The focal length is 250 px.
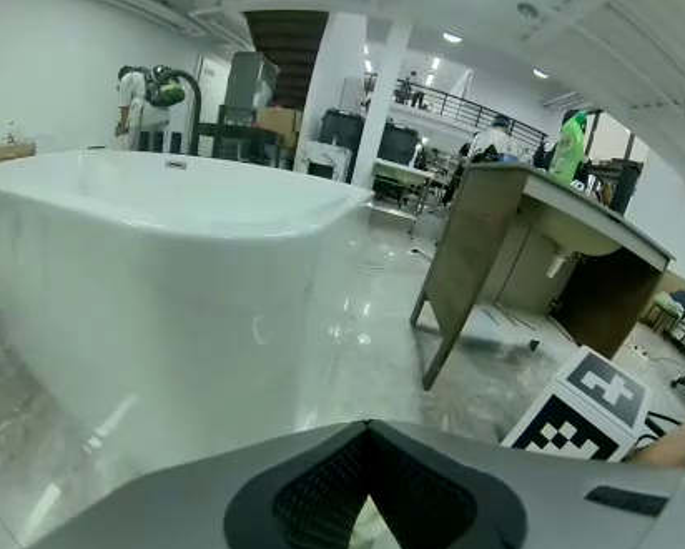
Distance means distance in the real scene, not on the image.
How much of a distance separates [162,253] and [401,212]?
10.390 feet

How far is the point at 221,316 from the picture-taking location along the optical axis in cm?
17.2

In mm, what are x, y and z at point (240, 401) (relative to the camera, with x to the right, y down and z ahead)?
(-99, 118, 215)

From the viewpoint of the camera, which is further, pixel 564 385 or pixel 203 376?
pixel 203 376

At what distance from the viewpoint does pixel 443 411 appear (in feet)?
2.370

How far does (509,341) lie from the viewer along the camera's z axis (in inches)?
47.40

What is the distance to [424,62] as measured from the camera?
507.5cm

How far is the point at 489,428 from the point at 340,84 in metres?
4.829

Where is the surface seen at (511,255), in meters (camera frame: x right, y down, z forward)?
(0.781, -0.099, 1.016)

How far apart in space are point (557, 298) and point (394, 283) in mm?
976

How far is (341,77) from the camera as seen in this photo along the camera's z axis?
11.961ft

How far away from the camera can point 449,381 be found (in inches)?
33.91

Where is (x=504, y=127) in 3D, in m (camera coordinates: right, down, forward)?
(1.684, -1.622, 2.167)

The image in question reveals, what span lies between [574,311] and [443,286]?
765 mm

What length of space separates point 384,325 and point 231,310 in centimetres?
102.9

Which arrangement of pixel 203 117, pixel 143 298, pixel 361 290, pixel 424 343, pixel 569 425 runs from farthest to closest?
1. pixel 203 117
2. pixel 361 290
3. pixel 424 343
4. pixel 143 298
5. pixel 569 425

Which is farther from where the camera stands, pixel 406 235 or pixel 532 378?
pixel 406 235

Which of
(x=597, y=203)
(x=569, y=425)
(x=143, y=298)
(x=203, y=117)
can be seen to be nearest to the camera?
(x=569, y=425)

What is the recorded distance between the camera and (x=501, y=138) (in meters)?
2.056

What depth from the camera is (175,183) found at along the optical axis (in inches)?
33.53

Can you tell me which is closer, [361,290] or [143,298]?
[143,298]

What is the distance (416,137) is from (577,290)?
2.787 m

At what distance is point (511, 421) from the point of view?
0.696 metres
